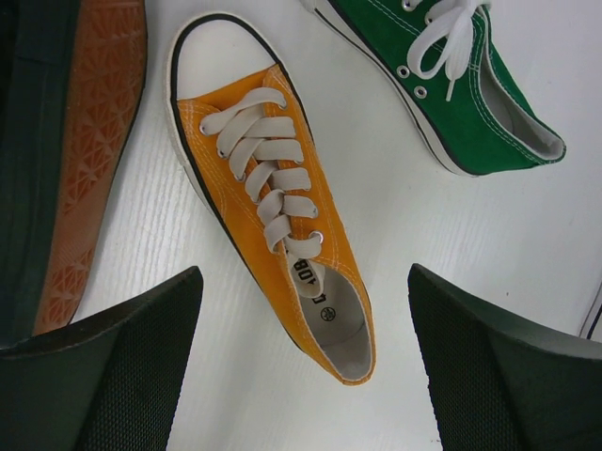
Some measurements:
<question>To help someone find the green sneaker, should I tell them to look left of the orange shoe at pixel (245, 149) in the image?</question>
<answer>no</answer>
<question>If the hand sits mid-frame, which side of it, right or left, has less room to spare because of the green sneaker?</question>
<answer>right</answer>
